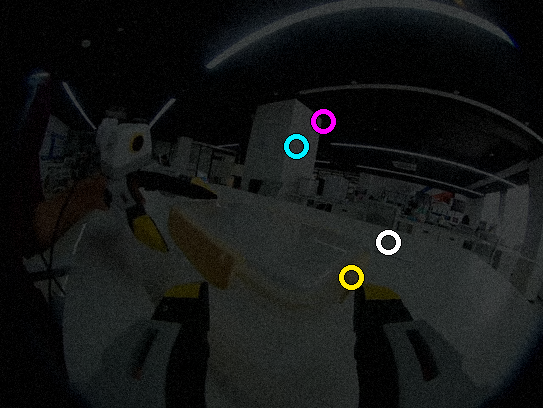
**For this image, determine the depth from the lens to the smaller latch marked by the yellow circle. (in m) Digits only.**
0.10

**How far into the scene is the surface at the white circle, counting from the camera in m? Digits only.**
0.57

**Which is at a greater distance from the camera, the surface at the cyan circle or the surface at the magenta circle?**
surface at the magenta circle

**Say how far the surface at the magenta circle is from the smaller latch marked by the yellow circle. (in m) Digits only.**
4.67

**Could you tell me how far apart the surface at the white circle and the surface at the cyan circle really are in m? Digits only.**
3.11

